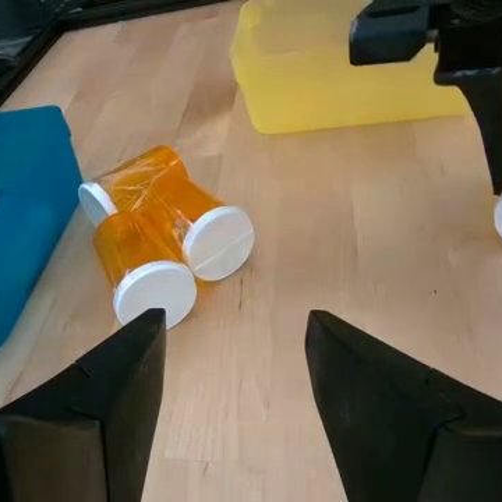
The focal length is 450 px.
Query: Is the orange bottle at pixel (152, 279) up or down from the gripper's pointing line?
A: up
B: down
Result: B
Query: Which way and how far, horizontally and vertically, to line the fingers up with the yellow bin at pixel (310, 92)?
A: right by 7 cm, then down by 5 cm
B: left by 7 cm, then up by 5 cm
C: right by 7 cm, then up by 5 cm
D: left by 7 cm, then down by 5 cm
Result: C
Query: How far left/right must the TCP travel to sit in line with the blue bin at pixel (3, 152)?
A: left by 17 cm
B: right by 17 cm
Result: A
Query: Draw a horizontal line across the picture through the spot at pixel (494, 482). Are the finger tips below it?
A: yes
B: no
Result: B
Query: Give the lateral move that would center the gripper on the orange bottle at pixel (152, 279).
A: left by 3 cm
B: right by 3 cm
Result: A
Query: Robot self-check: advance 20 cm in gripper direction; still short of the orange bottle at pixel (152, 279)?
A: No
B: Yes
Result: A
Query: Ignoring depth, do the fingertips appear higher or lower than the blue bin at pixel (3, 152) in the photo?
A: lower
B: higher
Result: A
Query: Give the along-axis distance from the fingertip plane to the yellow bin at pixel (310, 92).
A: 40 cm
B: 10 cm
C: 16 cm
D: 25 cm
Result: D
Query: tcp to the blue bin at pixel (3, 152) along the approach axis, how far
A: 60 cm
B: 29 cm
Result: B
